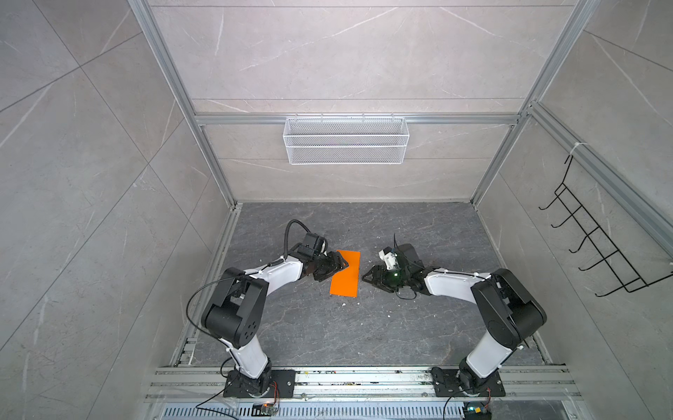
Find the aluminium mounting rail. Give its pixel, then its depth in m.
(181, 382), 0.763 m
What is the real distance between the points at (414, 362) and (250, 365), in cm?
49.1
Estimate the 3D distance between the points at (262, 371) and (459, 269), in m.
0.77
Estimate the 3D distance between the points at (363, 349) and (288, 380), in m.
0.24
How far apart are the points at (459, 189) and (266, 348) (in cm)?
106.9
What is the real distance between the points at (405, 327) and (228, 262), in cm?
71.8
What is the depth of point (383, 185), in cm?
121.2
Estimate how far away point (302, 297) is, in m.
0.92
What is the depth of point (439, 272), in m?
0.66
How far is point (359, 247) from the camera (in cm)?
107.0
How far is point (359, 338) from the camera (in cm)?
83.5
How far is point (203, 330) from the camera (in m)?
0.49
